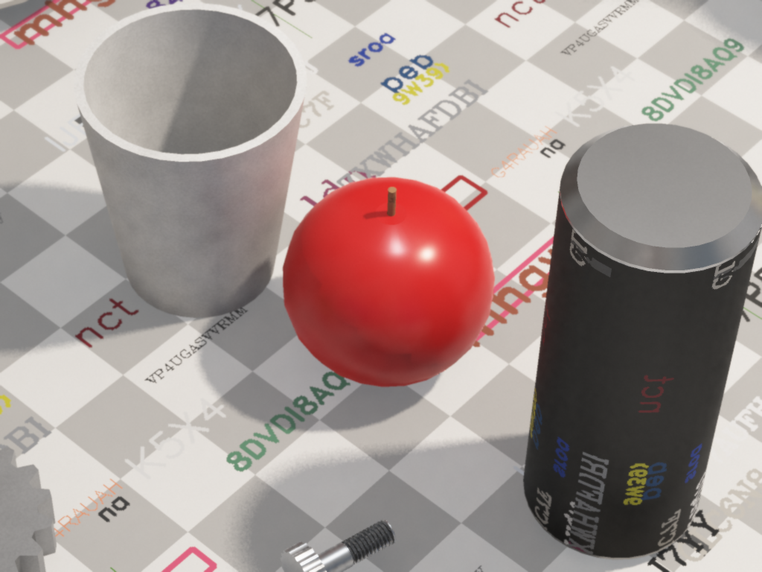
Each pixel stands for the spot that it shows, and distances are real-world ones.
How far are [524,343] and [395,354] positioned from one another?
64 millimetres

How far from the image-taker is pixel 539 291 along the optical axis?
710mm

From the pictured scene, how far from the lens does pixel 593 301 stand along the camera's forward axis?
55.9 centimetres

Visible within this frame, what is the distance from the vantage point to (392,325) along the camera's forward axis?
0.64m

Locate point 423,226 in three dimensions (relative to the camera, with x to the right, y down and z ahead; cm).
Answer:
(1.3, -1.8, 64.6)

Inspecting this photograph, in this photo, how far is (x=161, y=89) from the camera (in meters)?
0.69

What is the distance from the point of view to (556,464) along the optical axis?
2.018ft

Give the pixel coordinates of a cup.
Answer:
(193, 103)

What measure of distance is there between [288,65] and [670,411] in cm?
16.9

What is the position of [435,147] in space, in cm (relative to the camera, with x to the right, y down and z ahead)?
(1.9, -4.8, 75.3)

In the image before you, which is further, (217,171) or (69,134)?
(69,134)

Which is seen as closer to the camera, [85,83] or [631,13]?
[85,83]

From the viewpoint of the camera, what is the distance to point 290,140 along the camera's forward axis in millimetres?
653

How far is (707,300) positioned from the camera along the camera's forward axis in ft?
1.81

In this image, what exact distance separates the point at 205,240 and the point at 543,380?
4.83 inches

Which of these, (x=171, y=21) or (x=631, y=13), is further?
(x=631, y=13)

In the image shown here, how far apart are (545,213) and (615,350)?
17.2 cm

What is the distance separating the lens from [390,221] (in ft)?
2.12
